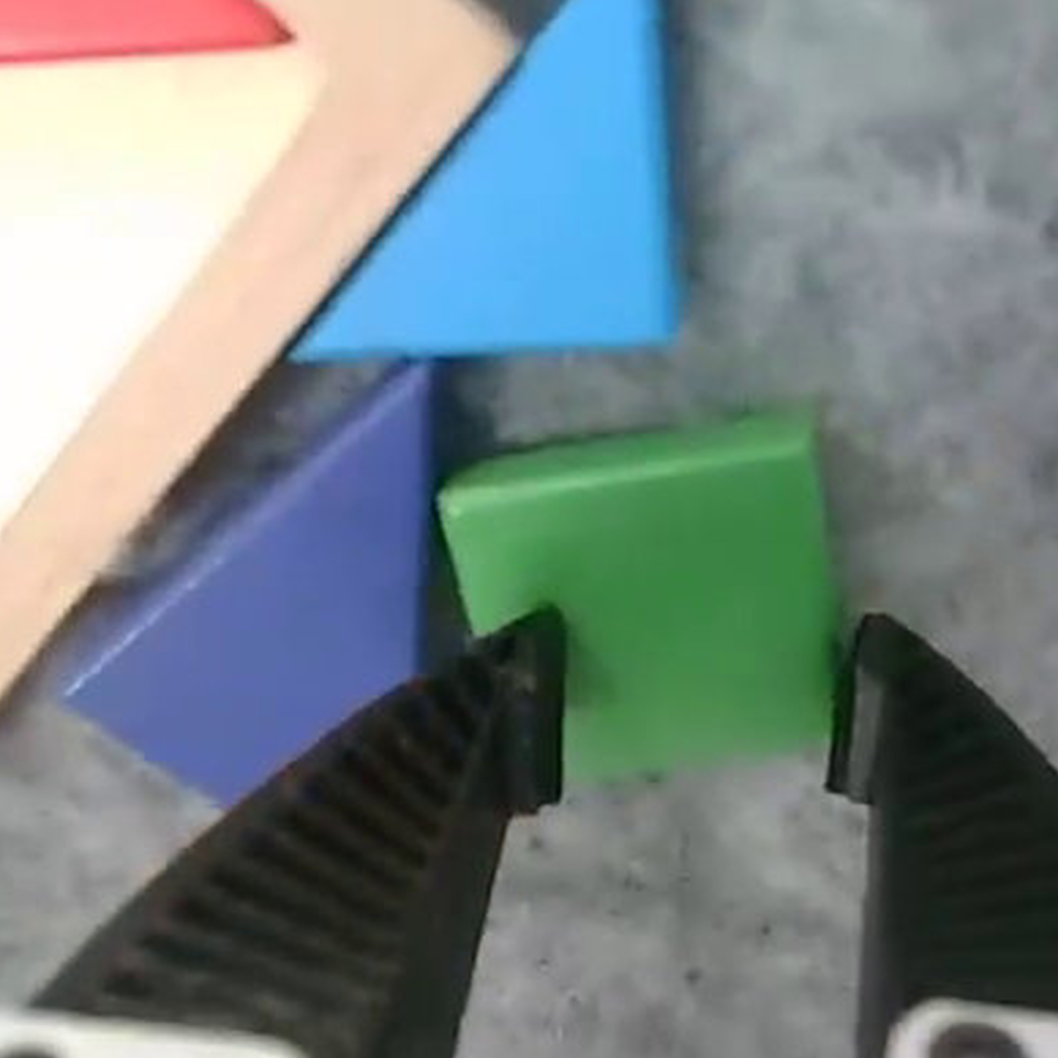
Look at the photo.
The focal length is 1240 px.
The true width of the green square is 3.4 cm.
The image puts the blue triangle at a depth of 10.1 cm.
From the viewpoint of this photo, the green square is 11.6 cm away.
